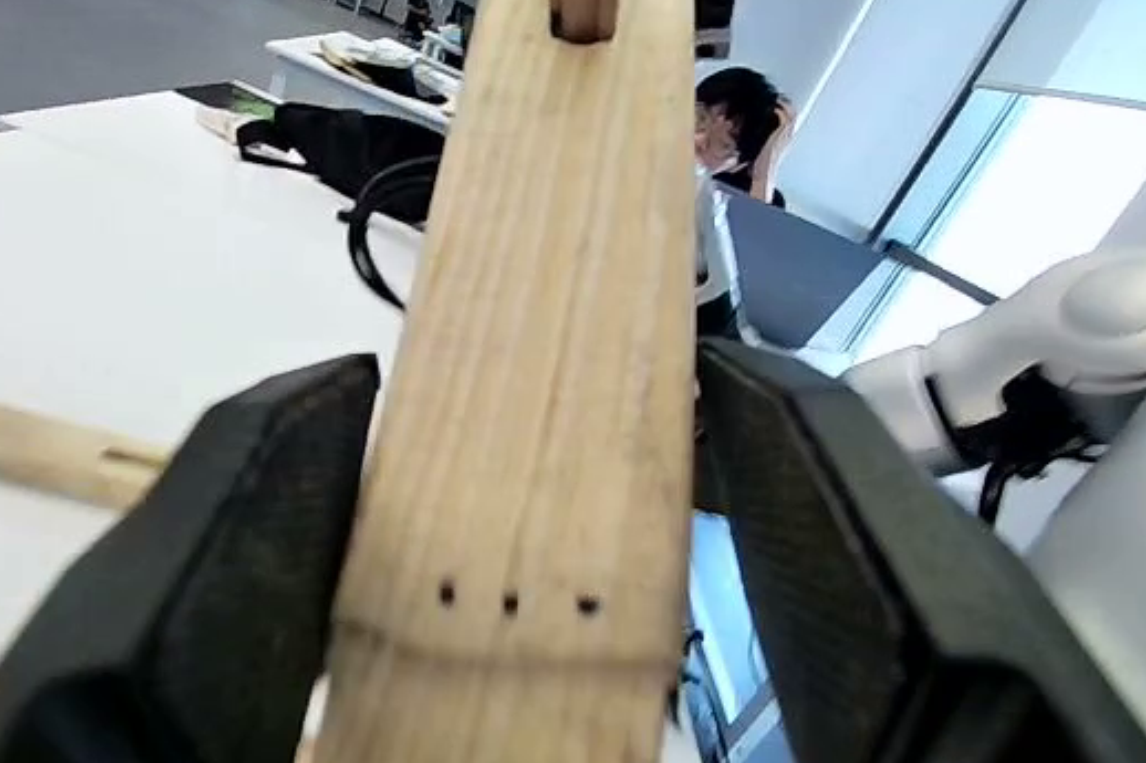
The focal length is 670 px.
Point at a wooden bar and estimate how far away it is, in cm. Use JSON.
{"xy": [505, 642], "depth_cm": 7.7}
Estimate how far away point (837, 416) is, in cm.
6.9
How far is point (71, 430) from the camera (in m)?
0.364
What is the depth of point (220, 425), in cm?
7.0
